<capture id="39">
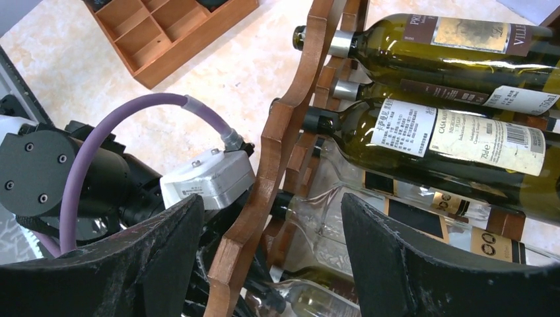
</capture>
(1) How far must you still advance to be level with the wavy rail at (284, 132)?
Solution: 56 mm
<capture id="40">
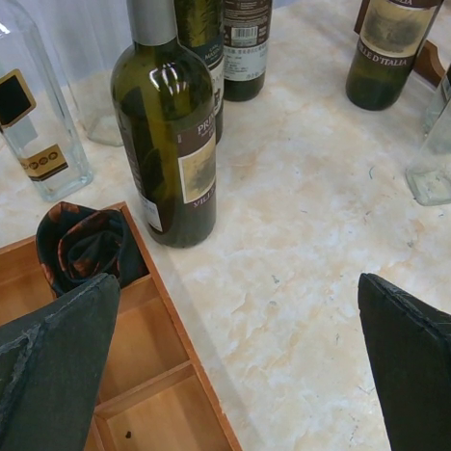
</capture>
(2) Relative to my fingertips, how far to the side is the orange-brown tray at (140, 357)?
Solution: Left 87 mm
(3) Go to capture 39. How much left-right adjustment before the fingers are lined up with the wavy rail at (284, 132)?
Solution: Right 7 mm
